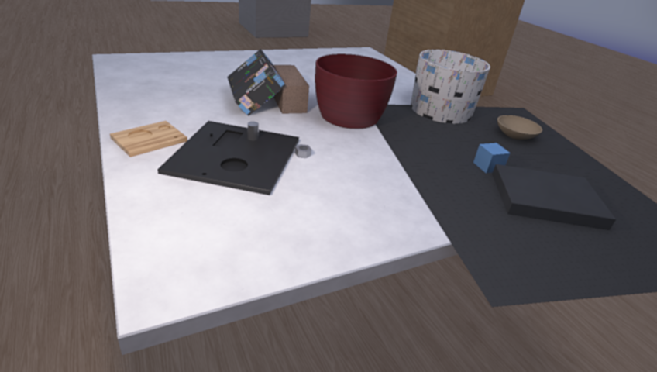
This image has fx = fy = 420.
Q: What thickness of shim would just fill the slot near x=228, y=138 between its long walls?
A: 3.3 cm.
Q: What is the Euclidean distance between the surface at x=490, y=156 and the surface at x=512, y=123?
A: 25.0 cm.
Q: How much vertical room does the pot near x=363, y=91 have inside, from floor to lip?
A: 10.7 cm.
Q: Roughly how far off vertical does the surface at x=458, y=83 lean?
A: 1°.
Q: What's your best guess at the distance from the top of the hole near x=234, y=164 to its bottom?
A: 0.7 cm.
